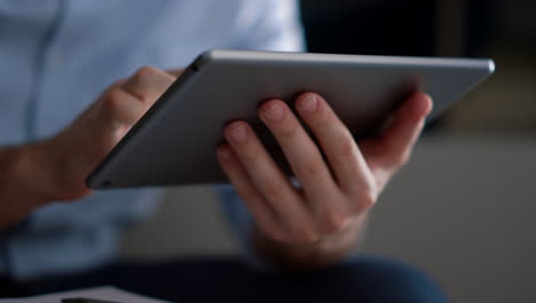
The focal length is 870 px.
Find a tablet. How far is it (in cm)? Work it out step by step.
Position in the image: (261, 80)
Opposite edges: (86, 180), (488, 60)
Span in pixels = √((488 − 86)² + (180 − 60)²) = 420 px
Real span ≈ 24.5 cm
Distance = focal length × real span ÷ span in pixels = 870 × 24.5 ÷ 420 = 50.8 cm
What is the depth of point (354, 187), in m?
0.57
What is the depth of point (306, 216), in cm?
59.5
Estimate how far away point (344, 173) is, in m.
0.56
